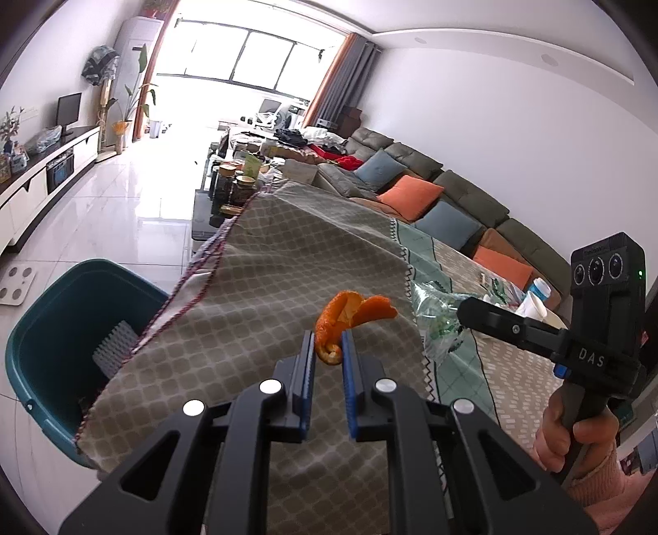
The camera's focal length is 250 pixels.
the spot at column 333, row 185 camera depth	203.9 centimetres.
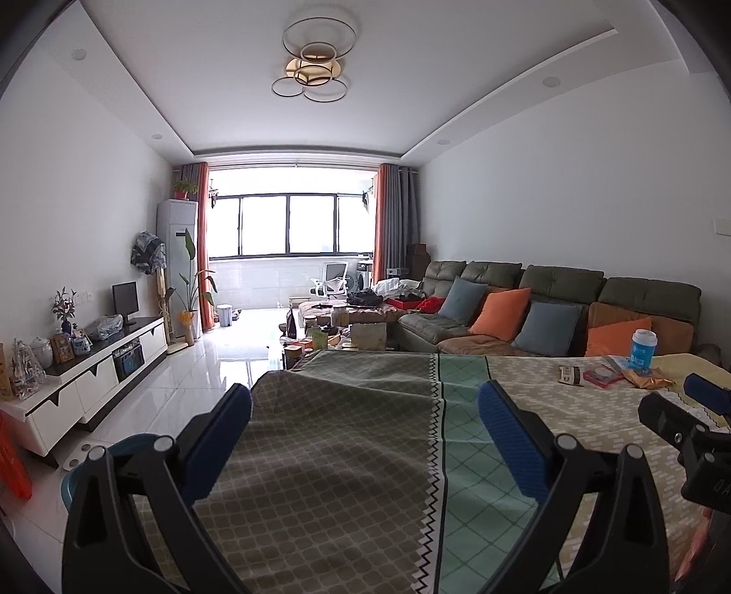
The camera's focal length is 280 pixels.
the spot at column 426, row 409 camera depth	30.5 centimetres.
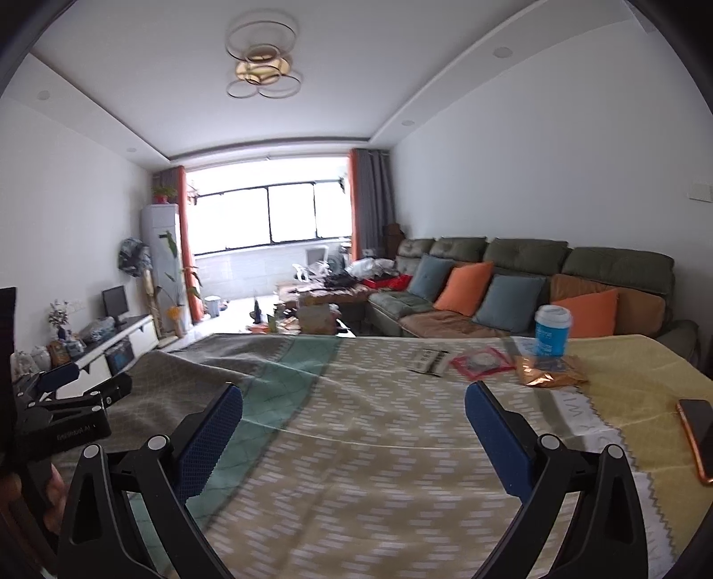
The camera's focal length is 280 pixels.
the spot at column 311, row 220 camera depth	498.8 centimetres.
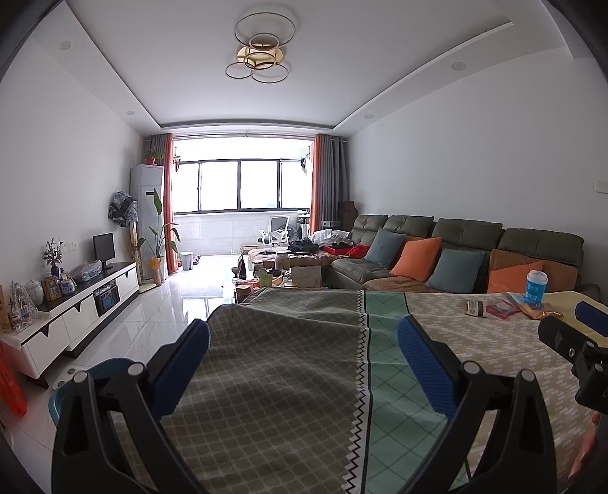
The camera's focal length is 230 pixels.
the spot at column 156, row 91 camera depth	175.3 centimetres.
